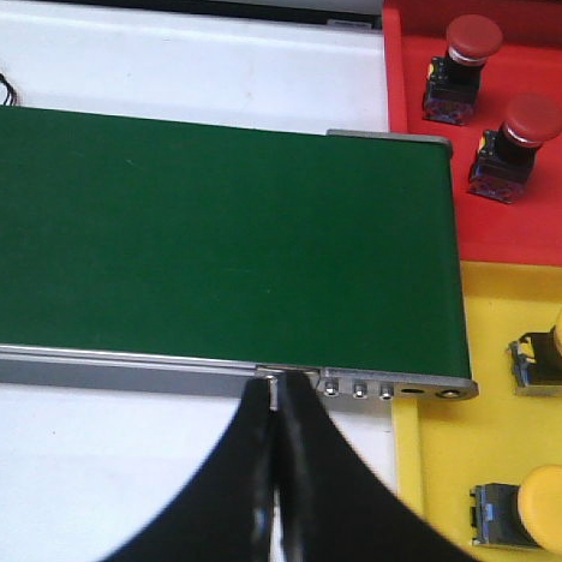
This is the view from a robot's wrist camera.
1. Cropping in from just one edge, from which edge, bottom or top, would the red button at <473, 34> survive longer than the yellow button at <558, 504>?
bottom
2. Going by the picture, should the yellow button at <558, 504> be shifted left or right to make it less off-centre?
left
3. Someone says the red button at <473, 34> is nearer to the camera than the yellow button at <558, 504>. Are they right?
no
